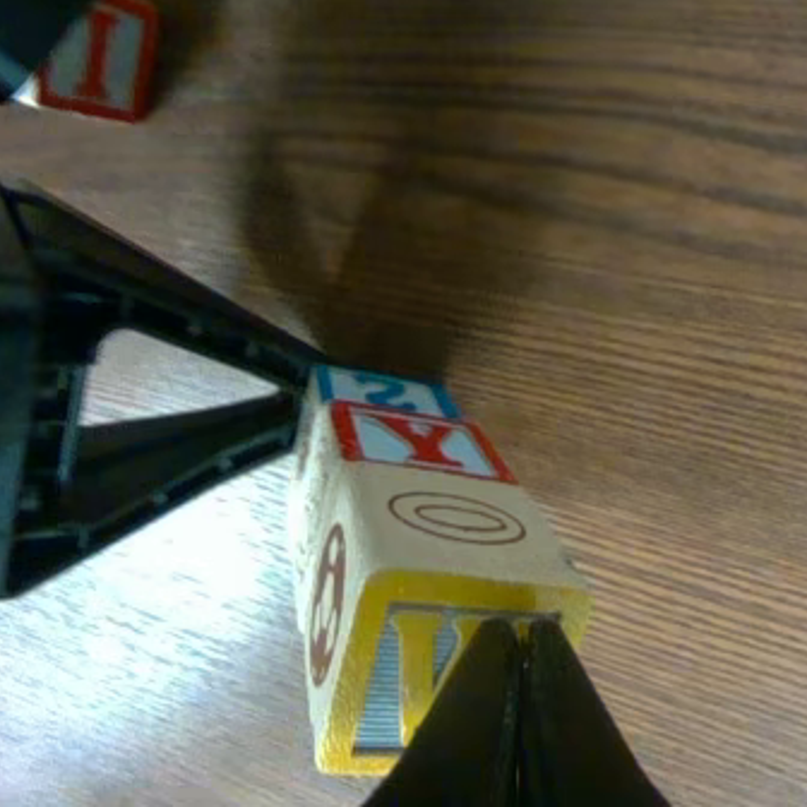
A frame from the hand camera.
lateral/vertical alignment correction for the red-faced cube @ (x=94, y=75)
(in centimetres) left by 10.0cm / up by 5.9cm
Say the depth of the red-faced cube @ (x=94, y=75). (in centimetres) 18.4cm
